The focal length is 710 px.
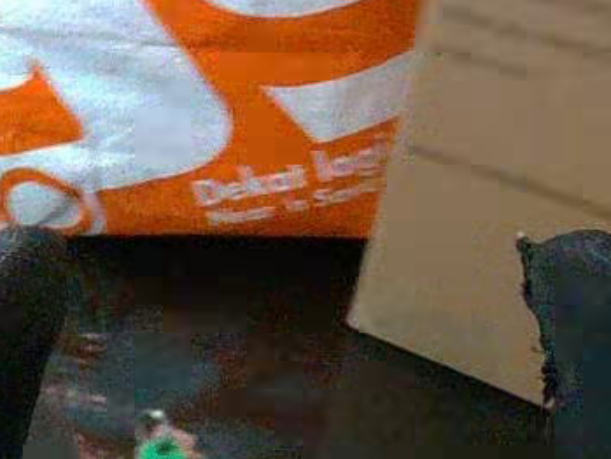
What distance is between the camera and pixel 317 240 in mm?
411

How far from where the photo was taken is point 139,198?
35.5 centimetres

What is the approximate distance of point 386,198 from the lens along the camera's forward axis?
0.318 m

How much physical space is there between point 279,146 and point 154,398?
5.13 inches

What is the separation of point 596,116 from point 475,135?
0.044m

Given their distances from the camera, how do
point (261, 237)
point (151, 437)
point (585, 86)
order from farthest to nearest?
1. point (261, 237)
2. point (151, 437)
3. point (585, 86)

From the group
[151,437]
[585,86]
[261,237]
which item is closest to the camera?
[585,86]

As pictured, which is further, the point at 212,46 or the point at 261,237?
the point at 261,237

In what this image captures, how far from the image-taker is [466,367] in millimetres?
352

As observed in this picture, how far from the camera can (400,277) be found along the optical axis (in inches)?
13.40

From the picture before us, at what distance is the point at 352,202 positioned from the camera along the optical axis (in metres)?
0.360

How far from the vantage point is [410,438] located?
0.330 m

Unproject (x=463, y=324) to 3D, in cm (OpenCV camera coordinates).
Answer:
(7.2, 4.4, 33.7)

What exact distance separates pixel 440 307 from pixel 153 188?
0.491 feet

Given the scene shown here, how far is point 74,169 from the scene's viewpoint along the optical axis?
0.344 metres

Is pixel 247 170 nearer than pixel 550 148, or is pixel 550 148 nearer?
pixel 550 148

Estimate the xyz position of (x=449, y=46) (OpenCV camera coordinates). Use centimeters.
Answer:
(5.2, -6.7, 26.0)

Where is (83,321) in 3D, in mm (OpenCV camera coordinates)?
(-113, 47, 355)

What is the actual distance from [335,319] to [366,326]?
1.7 cm

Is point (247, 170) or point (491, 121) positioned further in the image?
point (247, 170)

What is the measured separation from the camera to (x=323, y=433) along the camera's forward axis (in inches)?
12.87

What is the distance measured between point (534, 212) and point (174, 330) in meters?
0.181

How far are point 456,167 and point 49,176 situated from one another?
0.198m
